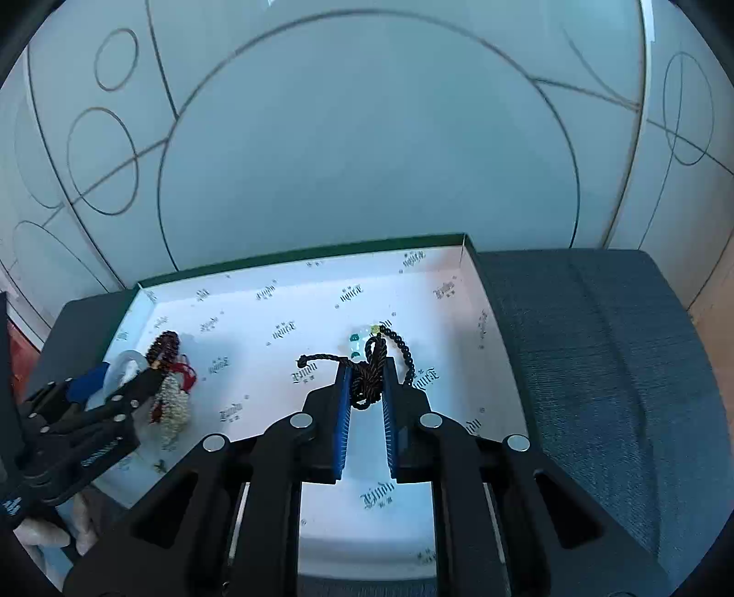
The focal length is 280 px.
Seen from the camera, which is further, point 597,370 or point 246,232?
point 246,232

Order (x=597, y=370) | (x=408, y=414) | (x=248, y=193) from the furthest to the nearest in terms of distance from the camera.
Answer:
1. (x=248, y=193)
2. (x=597, y=370)
3. (x=408, y=414)

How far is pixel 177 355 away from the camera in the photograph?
0.631 feet

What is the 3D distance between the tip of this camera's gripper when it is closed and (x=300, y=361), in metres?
0.069

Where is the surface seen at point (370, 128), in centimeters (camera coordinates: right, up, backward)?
(0.3, 13.7, -20.0)

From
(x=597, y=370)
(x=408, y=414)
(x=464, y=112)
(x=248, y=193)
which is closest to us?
(x=408, y=414)

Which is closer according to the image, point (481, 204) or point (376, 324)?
point (376, 324)

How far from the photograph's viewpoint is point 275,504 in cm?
4.7

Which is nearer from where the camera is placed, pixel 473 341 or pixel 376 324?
pixel 473 341

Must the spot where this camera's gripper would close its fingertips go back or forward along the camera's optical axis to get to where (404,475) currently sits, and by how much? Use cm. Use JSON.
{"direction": "back", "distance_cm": 6.5}

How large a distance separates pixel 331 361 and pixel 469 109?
8.77 inches

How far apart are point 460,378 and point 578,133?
0.823 feet

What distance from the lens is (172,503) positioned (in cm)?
4.2

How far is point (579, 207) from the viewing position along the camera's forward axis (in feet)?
0.775

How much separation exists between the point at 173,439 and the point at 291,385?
10.5cm

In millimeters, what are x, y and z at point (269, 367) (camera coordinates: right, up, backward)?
(-69, -49, -186)

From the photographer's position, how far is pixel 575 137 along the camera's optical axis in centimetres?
18.1

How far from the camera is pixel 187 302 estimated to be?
245 millimetres

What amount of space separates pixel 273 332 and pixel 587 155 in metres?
0.339

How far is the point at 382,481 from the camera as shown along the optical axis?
0.127 metres

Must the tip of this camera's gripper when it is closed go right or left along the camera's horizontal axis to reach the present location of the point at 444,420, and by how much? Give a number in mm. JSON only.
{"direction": "right", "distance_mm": 22}

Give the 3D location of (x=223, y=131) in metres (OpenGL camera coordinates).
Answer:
(-0.127, 0.146, -0.194)

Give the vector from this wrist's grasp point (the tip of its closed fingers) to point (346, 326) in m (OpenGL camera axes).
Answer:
(-0.016, 0.016, -0.072)

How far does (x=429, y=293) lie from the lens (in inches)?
8.27

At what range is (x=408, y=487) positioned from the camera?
123 mm

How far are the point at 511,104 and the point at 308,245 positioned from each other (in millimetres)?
242

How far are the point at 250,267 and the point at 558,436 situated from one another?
258 millimetres
